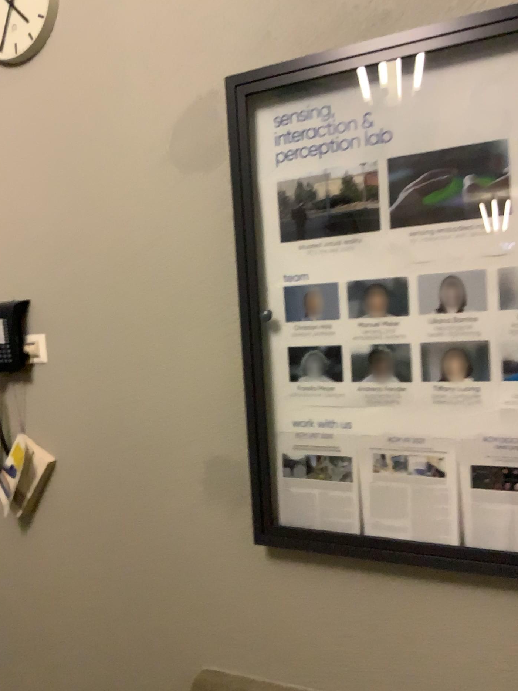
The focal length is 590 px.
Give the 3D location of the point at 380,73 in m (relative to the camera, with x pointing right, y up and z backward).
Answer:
(0.26, 0.59, -1.28)

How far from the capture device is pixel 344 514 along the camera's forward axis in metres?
1.40

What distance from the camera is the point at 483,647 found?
4.25ft

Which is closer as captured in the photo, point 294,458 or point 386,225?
point 386,225

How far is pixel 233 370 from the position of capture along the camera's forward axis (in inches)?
59.6

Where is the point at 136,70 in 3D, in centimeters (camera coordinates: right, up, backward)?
(-33, 73, -157)

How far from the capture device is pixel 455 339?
126cm

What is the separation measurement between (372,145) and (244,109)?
33cm

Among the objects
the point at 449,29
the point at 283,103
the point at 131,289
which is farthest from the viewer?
the point at 131,289

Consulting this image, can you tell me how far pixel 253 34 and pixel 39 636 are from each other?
73.7 inches

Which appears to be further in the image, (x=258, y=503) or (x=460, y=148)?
(x=258, y=503)

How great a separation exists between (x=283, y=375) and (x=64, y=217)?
0.82m

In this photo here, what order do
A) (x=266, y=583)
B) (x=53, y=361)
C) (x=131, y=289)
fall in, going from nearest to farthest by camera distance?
(x=266, y=583)
(x=131, y=289)
(x=53, y=361)

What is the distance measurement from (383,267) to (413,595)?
744 millimetres

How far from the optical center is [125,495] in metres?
1.71

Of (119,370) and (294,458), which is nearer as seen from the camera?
(294,458)

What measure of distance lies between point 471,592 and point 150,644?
932 millimetres

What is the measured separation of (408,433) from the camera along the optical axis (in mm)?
1325

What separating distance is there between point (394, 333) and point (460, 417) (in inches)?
8.9

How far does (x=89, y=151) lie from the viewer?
1669 millimetres

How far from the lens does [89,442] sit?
5.75 ft

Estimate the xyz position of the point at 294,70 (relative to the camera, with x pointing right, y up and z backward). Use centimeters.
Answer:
(8, 61, -132)

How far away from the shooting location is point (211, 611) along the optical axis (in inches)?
63.3
